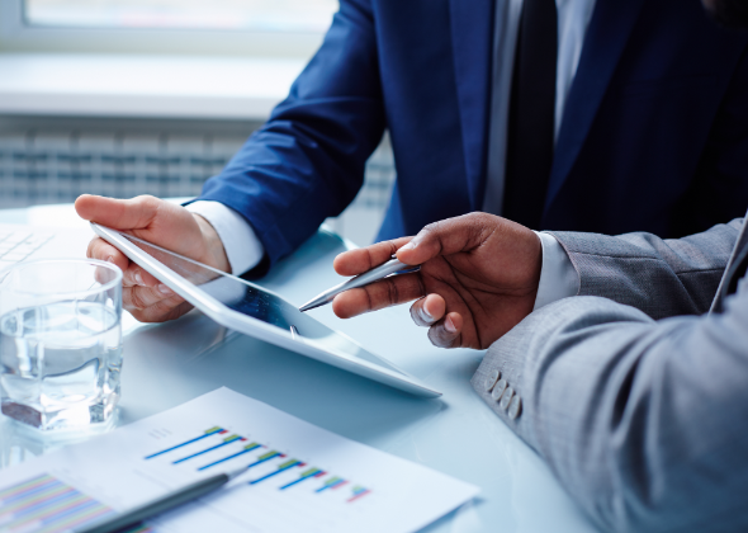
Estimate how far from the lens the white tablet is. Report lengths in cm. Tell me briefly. About 57.1 cm from the camera.
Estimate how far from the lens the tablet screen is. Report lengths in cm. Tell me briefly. About 60.0 cm from the camera.
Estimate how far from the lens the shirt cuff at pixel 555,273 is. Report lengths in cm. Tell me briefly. About 67.9 cm from the camera.
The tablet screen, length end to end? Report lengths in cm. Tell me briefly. About 18.8 cm.
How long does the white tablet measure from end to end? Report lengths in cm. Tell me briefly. Probably 22.6 cm.
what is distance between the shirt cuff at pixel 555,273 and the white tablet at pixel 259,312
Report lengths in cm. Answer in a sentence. They're about 22.0 cm apart.
